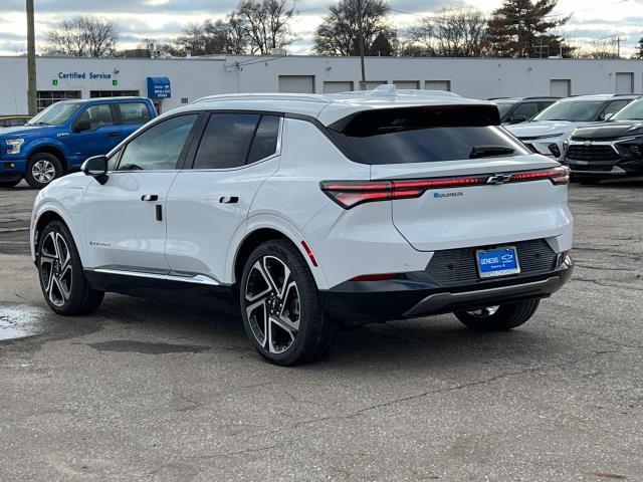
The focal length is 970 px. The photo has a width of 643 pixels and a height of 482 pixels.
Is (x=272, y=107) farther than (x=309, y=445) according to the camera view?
Yes

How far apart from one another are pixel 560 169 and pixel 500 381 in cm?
148

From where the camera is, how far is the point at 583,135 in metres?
18.5

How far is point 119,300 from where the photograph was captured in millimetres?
8391

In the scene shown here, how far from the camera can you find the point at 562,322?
6.95 m

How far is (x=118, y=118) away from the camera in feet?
69.4

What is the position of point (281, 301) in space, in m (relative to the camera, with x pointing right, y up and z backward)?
(-0.24, -0.36, -5.84)

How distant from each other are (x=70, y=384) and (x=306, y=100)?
2230 millimetres

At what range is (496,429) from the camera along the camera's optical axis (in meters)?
4.63

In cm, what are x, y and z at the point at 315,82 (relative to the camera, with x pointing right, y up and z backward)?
(-40, 1151, -7075)

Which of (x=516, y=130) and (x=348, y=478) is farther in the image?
(x=516, y=130)

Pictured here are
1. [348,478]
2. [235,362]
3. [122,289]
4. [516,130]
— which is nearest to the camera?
[348,478]

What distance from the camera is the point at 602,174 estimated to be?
18.2m

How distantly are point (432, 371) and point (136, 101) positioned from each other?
16996 mm

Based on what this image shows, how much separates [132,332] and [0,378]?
133cm

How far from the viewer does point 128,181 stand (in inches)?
278

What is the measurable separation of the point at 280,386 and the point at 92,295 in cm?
266

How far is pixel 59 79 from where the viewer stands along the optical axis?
61.7m

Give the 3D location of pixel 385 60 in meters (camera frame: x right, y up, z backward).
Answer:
(4.73, 13.37, -72.06)

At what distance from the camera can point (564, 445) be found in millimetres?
4391

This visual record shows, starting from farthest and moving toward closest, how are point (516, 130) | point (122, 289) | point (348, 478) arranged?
point (516, 130) > point (122, 289) > point (348, 478)

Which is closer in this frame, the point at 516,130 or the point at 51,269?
the point at 51,269

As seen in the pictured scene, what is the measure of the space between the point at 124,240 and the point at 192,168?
871 millimetres
